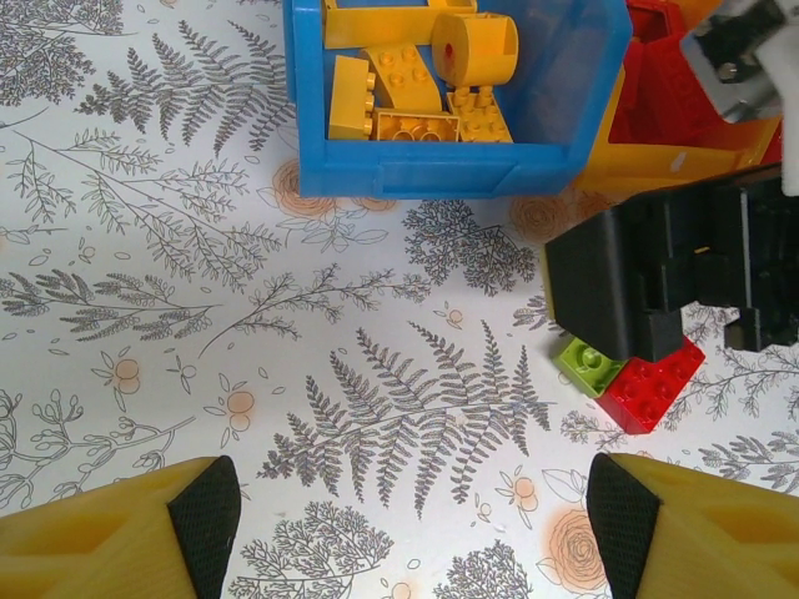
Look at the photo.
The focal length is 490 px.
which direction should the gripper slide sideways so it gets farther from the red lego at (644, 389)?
left

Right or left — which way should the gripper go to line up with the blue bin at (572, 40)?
right

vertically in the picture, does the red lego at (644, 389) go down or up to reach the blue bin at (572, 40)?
up

